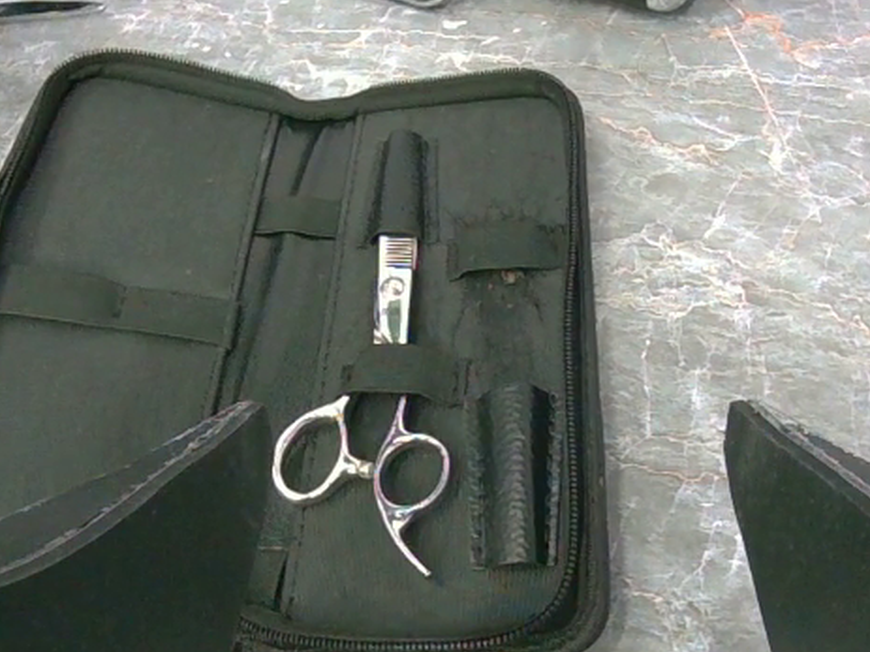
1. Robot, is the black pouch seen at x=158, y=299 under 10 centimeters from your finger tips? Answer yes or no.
no
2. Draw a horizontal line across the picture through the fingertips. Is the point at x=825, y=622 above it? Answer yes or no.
no
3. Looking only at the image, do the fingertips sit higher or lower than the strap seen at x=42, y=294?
lower
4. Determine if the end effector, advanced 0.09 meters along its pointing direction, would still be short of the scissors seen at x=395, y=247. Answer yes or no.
yes
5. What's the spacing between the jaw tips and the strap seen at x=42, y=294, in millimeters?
187
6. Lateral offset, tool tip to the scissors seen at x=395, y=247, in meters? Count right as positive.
-0.037
